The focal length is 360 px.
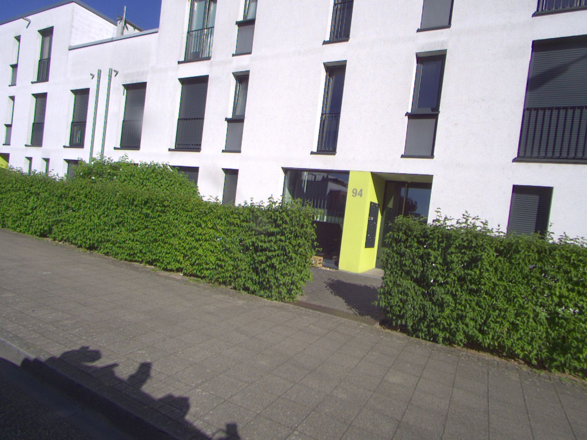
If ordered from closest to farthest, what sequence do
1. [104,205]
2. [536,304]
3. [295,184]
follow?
1. [536,304]
2. [104,205]
3. [295,184]

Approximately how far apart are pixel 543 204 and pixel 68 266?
9.26 m

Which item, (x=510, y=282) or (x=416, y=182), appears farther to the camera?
(x=416, y=182)

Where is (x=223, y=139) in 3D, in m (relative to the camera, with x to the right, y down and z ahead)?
(-2.16, -2.38, 11.29)

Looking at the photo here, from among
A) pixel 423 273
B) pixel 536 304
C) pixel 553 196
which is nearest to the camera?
pixel 536 304

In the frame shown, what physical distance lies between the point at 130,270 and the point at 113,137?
895cm

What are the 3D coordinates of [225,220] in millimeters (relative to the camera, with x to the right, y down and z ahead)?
(-1184, 17, 6321)

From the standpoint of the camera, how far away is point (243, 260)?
6083 millimetres

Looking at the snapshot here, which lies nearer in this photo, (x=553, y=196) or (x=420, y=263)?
(x=420, y=263)

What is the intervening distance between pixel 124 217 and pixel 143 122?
671cm

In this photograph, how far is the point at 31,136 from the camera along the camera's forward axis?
690 inches

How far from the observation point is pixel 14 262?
654cm

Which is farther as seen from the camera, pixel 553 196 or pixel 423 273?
pixel 553 196

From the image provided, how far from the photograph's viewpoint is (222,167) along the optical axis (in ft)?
36.9

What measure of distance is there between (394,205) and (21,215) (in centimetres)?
1069

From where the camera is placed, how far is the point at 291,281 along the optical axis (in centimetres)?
571

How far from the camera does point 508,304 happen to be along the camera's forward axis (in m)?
4.20

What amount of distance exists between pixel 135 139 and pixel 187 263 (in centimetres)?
869

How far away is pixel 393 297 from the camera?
4.90 meters

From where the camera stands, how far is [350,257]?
898 cm

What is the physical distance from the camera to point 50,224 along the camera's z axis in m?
9.18

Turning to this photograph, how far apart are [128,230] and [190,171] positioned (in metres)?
4.88

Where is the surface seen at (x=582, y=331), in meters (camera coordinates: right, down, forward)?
(3.17, 1.18, 3.85)
